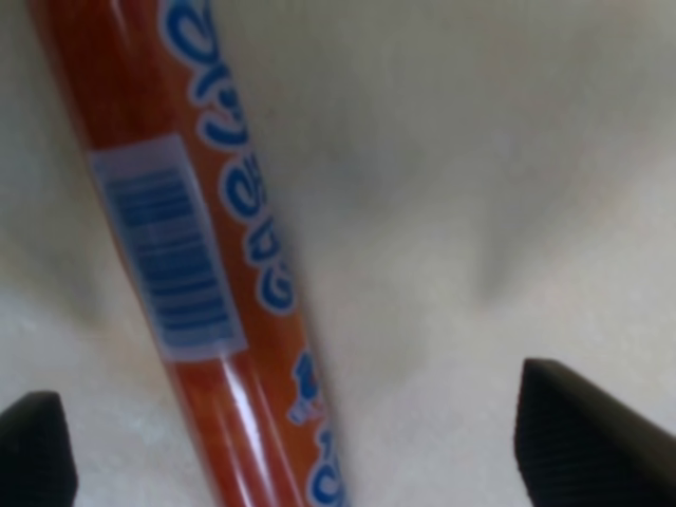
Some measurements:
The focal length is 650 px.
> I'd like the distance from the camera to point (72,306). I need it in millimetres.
138 millimetres
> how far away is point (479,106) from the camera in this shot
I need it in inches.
5.1 inches
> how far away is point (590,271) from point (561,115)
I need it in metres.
0.035 metres
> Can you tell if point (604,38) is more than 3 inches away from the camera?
yep
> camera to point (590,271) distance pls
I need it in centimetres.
14.3 centimetres
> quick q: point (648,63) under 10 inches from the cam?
yep
